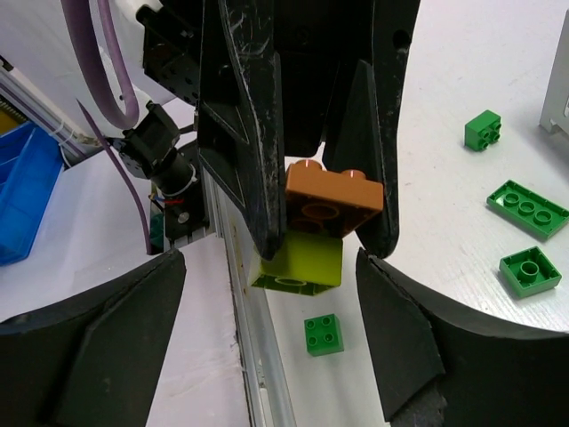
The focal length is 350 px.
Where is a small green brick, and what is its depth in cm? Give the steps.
Pixel: (323, 331)
Edge pixels: (319, 317), (326, 353)
Span in pixels = √((326 - 319)² + (353 - 317)²) = 37 px
Actual span ≈ 3.4 cm
Depth = focal length · actual span / span in pixels = 350 · 3.4 / 37 = 32.2 cm
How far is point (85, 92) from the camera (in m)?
0.384
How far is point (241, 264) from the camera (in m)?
0.445
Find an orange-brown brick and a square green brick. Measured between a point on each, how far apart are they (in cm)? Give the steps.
Orange-brown brick: at (331, 204), depth ≈ 11.0 cm
Square green brick: at (528, 271), depth ≈ 30.2 cm
Offset in the image plane ≈ 20.6 cm
Depth offset = 30.2 - 11.0 = 19.2 cm
Distance = √(offset in the image plane² + depth offset²) = √(20.6² + 19.2²) = 28.2 cm
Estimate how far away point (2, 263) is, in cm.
64.6
